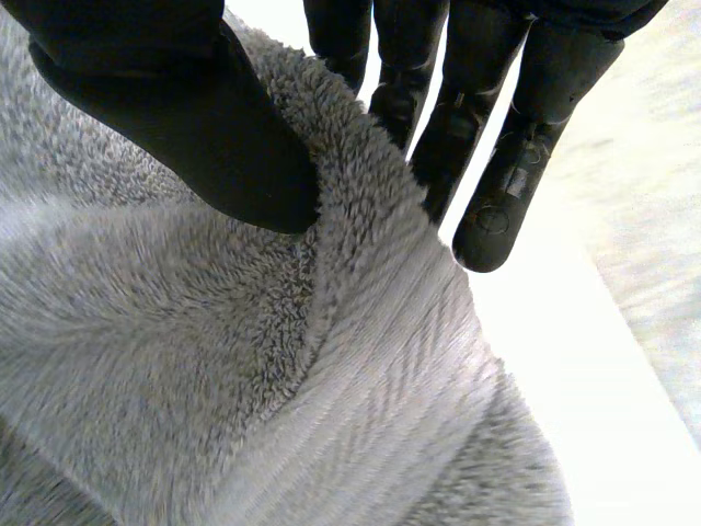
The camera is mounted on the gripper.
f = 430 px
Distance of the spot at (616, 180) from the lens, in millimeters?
That's 578 mm.
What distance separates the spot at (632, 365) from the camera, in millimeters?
Roughly 481 mm from the viewpoint.
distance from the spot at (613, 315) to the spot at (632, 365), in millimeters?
approx 72 mm
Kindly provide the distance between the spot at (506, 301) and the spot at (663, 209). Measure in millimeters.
They're about 301 mm apart.
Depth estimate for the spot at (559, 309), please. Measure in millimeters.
444 mm, roughly.
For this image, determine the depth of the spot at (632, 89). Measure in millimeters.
Roughly 578 mm.
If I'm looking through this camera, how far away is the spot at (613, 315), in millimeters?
Looks like 531 mm.
